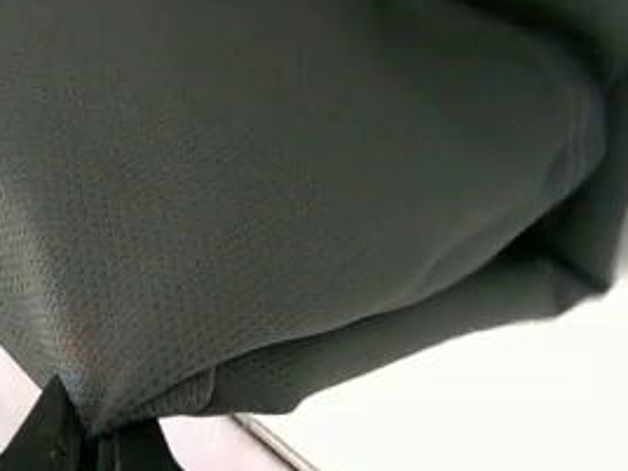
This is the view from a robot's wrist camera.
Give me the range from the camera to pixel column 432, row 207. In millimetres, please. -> About 170 millimetres.
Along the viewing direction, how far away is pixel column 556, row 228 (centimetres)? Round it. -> About 26 centimetres.
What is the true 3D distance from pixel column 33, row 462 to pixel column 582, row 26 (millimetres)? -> About 171 millimetres.
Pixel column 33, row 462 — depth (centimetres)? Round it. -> About 10 centimetres.
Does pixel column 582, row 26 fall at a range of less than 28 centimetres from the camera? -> Yes.
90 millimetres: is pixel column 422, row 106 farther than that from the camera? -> Yes.
